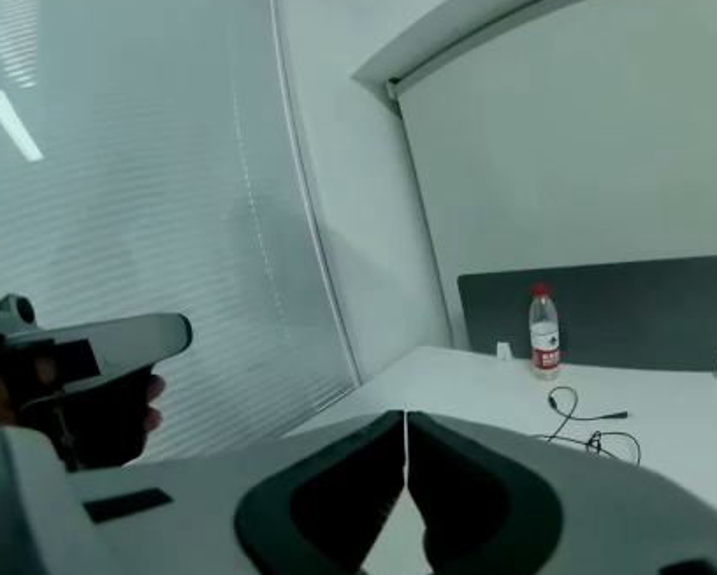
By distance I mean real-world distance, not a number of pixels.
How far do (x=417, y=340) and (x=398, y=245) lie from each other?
1.076 ft

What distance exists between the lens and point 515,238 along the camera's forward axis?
2.043 feet

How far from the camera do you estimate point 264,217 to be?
64.6cm

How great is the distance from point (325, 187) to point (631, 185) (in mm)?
754

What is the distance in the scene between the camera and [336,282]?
2.389ft

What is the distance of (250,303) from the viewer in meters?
0.626

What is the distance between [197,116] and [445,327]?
3.293 ft

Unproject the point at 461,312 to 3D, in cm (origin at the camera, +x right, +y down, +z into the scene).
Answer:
(34.2, 8.4, 84.0)

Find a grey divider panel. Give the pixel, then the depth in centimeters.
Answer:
(649,303), 30.4 centimeters

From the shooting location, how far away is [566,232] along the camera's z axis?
51.3cm

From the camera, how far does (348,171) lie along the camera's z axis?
2.446 ft

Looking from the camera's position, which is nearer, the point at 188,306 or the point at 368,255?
the point at 188,306

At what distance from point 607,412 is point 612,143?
0.556 meters

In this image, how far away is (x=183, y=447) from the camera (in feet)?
1.679

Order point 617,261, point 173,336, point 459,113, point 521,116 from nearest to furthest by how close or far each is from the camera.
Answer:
point 173,336 < point 617,261 < point 521,116 < point 459,113

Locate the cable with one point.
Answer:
[596,433]

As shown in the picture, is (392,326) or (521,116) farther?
(392,326)

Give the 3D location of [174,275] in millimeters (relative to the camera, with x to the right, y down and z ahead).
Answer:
(-399, -25, 533)

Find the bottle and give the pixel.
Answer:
(543, 331)

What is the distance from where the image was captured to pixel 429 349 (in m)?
0.815
